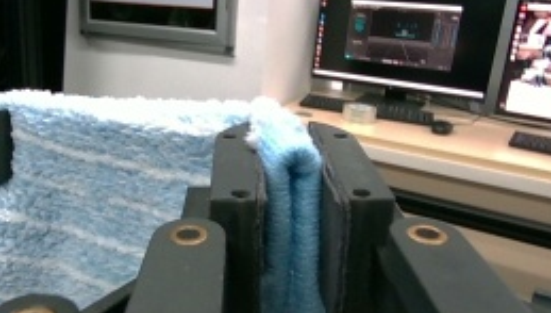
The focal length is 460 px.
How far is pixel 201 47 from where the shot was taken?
1442 mm

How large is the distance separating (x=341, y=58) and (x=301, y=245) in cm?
168.8

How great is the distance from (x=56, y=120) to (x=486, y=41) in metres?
1.584

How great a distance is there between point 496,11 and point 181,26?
38.89 inches

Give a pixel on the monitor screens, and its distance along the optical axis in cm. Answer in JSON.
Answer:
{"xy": [409, 26], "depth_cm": 159.1}

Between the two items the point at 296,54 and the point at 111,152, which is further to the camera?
the point at 296,54

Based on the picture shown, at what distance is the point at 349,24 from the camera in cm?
167.4

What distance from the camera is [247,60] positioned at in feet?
4.563

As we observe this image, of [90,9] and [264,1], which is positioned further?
[90,9]

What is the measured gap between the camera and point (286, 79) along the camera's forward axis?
1564mm

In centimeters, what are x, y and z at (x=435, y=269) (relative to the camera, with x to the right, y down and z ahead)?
(2.1, 1.5, 6.4)

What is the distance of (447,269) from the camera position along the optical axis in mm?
64

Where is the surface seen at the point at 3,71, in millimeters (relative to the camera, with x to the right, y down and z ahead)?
(-889, -277, 1431)

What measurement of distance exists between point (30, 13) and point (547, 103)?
1589 mm

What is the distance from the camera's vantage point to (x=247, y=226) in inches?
2.93

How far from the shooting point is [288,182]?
9.2cm

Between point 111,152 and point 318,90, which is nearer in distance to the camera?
point 111,152

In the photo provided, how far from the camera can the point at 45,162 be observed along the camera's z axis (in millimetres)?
150
